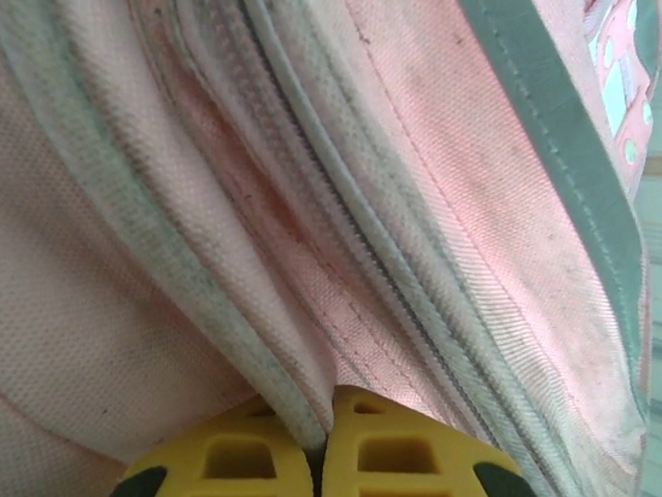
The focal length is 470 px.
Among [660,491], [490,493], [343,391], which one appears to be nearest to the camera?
[490,493]

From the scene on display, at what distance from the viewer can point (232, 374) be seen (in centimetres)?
8.6

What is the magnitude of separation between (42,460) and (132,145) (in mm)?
51

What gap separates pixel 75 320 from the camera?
71 mm

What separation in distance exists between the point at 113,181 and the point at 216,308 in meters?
0.022

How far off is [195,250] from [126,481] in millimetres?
32

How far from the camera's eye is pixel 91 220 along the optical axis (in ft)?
0.220

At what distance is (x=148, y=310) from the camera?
0.252 ft

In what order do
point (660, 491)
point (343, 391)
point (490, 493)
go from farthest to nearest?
point (660, 491)
point (343, 391)
point (490, 493)

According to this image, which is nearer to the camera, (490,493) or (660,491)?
(490,493)

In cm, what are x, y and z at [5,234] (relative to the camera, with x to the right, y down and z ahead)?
(-4.7, -0.2, 6.5)

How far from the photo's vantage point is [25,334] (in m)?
0.067

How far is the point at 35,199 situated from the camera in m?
0.065

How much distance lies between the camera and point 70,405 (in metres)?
0.072

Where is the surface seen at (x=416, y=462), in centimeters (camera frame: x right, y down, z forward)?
(1.3, 3.3, 7.3)

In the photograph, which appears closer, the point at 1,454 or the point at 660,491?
the point at 1,454

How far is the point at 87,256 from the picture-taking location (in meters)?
0.071

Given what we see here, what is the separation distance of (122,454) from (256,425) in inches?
1.02

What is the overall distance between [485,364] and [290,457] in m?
0.047

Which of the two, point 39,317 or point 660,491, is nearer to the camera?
point 39,317

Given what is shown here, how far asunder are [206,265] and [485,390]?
6.4 cm

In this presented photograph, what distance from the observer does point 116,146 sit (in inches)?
2.35

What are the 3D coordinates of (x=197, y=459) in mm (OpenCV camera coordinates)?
(-19, 30, 66)
